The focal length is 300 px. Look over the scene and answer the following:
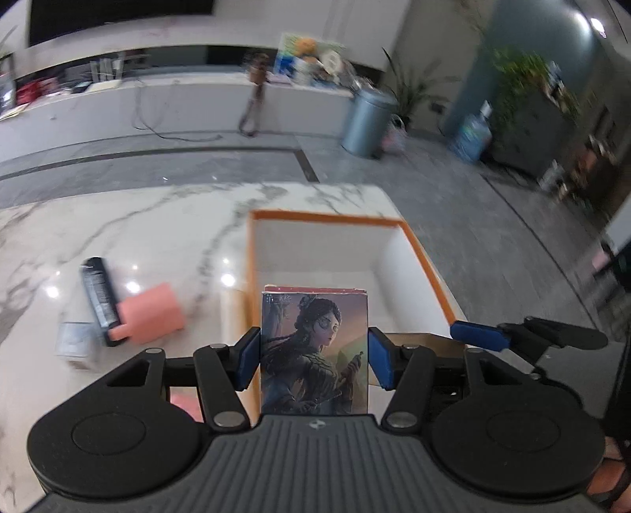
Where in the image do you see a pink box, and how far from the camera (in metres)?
[152,311], 0.278 metres

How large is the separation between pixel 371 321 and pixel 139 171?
124.2cm

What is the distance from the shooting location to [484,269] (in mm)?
1220

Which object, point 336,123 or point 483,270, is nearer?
point 483,270

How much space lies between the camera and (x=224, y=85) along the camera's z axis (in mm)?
1284

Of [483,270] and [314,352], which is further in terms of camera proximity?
[483,270]

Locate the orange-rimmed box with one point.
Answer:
[398, 251]

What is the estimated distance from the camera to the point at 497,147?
2141 mm

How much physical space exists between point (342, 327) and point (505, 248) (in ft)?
5.455

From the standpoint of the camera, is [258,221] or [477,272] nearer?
[258,221]

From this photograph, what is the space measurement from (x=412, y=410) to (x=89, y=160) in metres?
1.671

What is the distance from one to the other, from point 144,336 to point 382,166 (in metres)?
1.602

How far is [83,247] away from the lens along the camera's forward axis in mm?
357

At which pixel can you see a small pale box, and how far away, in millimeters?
(73,340), 246 millimeters

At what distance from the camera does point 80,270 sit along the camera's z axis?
33.0cm

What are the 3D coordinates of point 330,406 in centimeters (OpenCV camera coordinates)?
(0.6, 6.3, 11.9)

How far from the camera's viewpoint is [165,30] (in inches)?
42.66

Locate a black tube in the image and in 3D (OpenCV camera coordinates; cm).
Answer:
(101,301), at (-26.0, 4.7, 28.5)

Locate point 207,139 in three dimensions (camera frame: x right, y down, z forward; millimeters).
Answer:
(-583, -657, 1400)

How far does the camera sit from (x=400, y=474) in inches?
1.63

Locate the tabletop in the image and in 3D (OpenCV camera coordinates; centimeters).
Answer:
(157, 221), at (-25.9, -6.7, 42.9)

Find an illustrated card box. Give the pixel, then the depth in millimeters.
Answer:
[314, 355], 124 millimeters

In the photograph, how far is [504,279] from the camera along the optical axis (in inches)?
47.95
